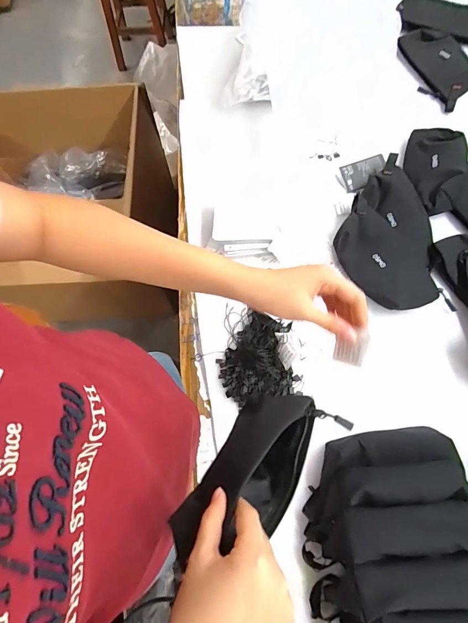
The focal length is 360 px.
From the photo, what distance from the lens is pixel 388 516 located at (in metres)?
0.417

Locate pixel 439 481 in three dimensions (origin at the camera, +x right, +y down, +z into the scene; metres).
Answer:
(0.249, 0.206, 0.432)

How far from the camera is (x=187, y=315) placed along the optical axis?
588 millimetres

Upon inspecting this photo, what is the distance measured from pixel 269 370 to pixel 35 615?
377 mm

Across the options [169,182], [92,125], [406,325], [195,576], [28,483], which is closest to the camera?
[28,483]

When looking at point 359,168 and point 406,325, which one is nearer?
point 406,325

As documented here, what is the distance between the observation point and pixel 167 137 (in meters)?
1.368

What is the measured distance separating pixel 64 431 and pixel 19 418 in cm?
3.3

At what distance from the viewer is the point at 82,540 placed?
23.8cm

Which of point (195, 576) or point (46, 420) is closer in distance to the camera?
point (46, 420)

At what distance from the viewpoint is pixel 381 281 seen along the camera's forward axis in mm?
573

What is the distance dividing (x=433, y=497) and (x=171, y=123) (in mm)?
1239

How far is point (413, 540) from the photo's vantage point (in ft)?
1.326

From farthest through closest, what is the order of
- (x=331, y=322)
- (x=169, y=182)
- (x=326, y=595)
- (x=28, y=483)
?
(x=169, y=182) > (x=326, y=595) > (x=331, y=322) > (x=28, y=483)

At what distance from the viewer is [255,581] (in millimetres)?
231

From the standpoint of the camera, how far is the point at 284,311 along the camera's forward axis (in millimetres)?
350

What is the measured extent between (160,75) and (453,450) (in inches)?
53.12

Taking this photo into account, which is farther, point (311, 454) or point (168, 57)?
point (168, 57)

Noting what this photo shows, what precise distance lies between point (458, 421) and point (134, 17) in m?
2.419

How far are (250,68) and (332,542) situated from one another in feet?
2.726

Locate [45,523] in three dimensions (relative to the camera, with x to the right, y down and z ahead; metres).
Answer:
(-0.106, 0.120, 0.202)

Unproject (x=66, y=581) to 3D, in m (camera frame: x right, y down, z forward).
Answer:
(-0.098, 0.158, 0.209)

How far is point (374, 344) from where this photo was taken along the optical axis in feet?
1.845
